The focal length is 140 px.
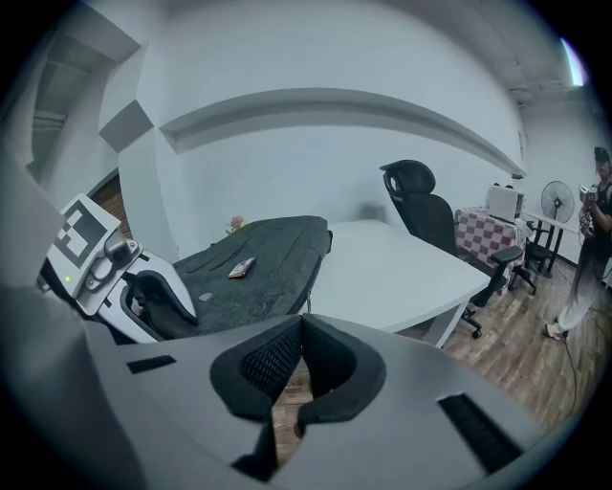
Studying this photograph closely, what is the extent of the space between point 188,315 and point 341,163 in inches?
37.24

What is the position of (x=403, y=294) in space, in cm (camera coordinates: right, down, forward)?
(17.8, 9.3, 22.3)

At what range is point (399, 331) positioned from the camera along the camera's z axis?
0.17 meters

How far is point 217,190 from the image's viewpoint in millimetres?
765

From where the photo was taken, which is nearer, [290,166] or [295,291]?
[295,291]

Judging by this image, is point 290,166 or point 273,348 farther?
point 290,166

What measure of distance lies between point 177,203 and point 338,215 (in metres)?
1.03

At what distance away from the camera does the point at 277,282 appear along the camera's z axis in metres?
0.22

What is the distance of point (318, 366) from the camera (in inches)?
3.04

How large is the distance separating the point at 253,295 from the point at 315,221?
259 millimetres

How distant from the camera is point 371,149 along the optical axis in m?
0.78

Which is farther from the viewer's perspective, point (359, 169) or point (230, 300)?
point (359, 169)

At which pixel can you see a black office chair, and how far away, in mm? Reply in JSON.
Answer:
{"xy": [426, 205], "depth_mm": 446}

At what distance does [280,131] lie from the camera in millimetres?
700

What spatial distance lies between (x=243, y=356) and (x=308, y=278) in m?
0.18

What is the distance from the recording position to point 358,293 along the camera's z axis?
0.25 m

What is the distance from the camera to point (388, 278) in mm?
272

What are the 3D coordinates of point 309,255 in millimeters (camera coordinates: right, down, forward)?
(9, 23, 267)
